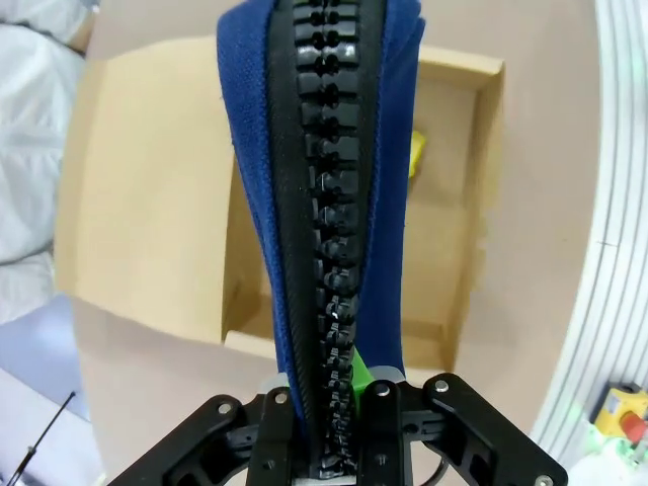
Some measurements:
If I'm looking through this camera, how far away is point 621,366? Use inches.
17.1
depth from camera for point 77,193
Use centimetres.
29.8
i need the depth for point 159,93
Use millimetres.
265
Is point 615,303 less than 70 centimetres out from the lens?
yes
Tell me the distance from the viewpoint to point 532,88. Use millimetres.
289
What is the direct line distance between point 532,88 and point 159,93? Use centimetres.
33.6
